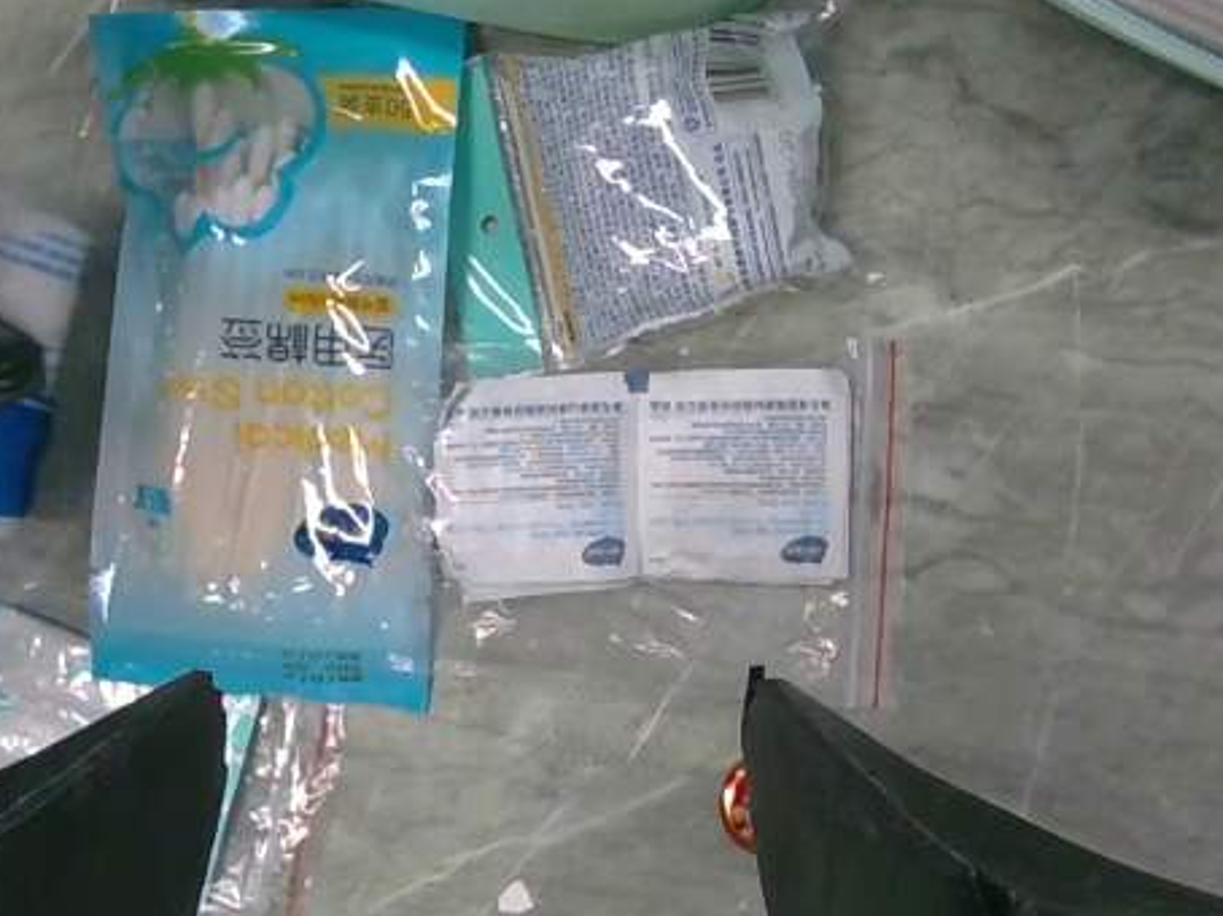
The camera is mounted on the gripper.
- the blue packet at pixel (286, 141) how wide
[metres] A rough figure will do. Digits only.
= 0.08
- What is the depth value of the blue packet at pixel (286, 141)? [metres] A rough figure will do. Digits only.
= 0.26
- What would a ruler say the blue packet at pixel (286, 141) is, lengthwise? [metres] A rough figure will do. Digits only.
= 0.17
